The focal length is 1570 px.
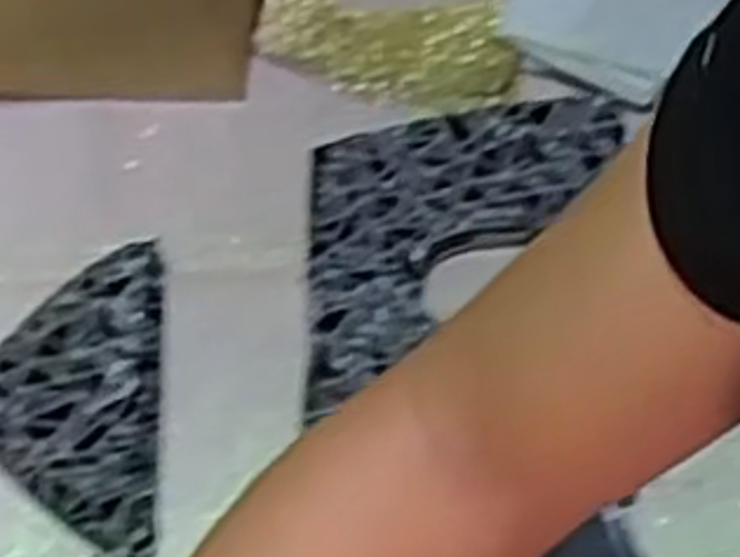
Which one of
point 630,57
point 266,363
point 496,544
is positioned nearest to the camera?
point 496,544

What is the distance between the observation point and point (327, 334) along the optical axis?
2.223ft

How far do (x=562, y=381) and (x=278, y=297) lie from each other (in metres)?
0.343

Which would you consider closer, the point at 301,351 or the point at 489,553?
the point at 489,553

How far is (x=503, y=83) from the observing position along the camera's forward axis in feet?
2.517

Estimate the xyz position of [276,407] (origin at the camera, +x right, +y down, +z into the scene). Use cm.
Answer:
(-4.2, 5.7, 69.8)

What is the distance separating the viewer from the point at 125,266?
713 millimetres

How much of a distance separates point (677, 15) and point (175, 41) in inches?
9.83

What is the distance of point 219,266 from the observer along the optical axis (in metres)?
0.729

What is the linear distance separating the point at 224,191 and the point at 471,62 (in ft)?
0.483

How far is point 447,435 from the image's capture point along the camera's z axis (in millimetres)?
412

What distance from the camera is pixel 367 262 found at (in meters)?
0.695

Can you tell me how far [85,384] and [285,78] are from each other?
0.198 meters

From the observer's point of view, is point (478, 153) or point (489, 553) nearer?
point (489, 553)

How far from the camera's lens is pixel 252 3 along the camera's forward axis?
2.653 ft

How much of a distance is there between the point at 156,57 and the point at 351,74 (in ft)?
0.318

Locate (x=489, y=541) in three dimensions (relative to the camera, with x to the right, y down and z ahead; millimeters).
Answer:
(32, 71, 418)

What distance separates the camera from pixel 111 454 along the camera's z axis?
2.152 ft

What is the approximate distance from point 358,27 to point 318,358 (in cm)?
21.0

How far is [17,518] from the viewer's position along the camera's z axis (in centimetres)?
66.8

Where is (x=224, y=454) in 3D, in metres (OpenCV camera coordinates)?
(-0.063, 0.077, 0.683)

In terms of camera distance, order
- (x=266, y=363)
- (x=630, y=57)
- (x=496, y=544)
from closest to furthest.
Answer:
1. (x=496, y=544)
2. (x=266, y=363)
3. (x=630, y=57)

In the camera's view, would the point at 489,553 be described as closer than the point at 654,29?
Yes
